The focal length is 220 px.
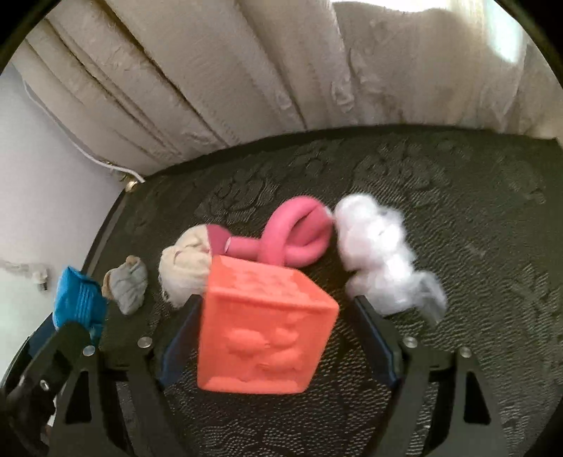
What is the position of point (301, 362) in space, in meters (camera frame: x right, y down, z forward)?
(0.011, 0.054, 0.083)

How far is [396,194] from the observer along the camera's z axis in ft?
0.50

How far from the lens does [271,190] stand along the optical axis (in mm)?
207

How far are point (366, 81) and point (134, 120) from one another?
31.8 centimetres

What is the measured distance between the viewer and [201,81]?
0.617 feet

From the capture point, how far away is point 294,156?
0.23 m

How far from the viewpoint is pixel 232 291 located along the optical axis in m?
0.07

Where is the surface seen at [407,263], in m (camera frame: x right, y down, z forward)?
(0.067, 0.012, 0.096)

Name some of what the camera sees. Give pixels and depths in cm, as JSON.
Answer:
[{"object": "orange embossed cube", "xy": [262, 327], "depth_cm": 7.7}, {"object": "grey wad", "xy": [128, 287], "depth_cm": 17.3}, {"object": "pink knotted tube", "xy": [296, 236], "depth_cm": 13.7}, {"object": "cream cloth ball", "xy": [185, 271], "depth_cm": 13.1}, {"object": "white crumpled plastic bag", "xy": [380, 260], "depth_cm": 10.5}]

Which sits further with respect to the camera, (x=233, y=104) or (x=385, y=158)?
(x=233, y=104)

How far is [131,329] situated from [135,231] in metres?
0.14

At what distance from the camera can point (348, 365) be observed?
0.11 m

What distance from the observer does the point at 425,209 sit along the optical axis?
13.7cm

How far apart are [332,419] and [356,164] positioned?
0.21 meters

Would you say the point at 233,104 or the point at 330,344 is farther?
the point at 233,104

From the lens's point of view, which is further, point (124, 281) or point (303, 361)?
point (124, 281)

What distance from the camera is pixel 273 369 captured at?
8.1 centimetres

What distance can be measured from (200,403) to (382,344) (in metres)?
0.14
